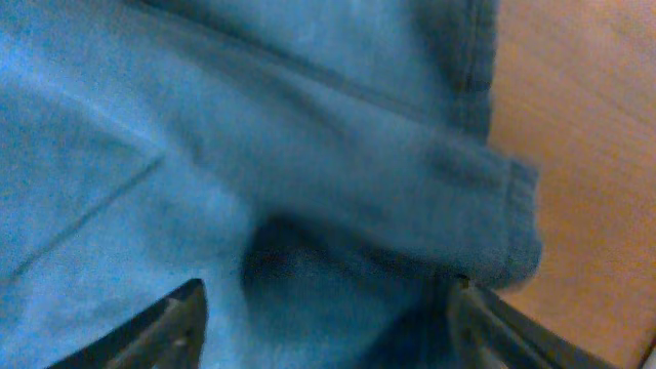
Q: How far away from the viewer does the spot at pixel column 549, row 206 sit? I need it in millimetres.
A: 140 millimetres
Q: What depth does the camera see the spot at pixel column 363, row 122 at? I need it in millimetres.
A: 131 millimetres
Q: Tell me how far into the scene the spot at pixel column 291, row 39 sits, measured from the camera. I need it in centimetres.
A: 12.8 centimetres
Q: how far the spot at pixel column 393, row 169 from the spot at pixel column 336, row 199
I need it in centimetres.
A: 2.6 centimetres
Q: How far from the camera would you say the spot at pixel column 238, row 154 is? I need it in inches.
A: 4.9 inches
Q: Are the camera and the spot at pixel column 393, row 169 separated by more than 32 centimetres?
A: no
